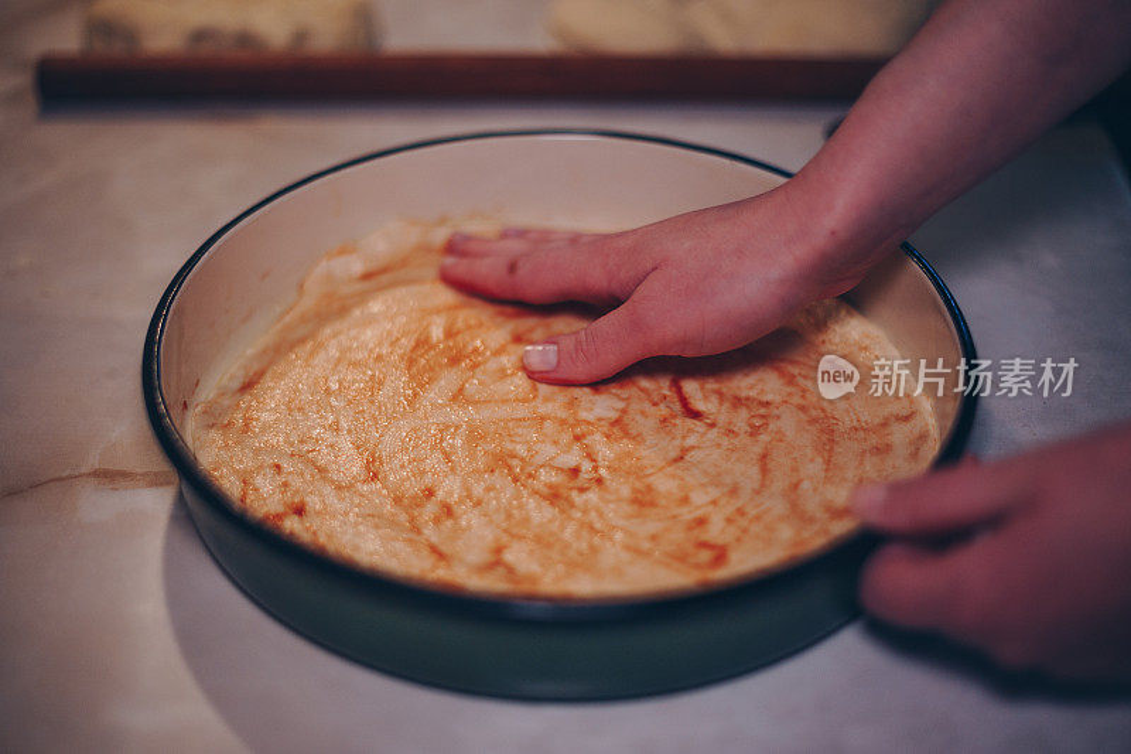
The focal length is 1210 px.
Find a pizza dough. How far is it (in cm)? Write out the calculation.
Position in the image: (542, 460)
Edge pixels: (197, 409), (926, 466)
Size in pixels = √((926 − 197)² + (466 − 409)²) = 731 px
Physical size ≈ 35.2 cm
Depth = focal length × physical size / size in pixels = 1210 × 35.2 / 731 = 58.3 cm
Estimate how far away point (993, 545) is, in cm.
43.7
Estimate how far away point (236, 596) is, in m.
0.533
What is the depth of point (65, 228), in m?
0.731
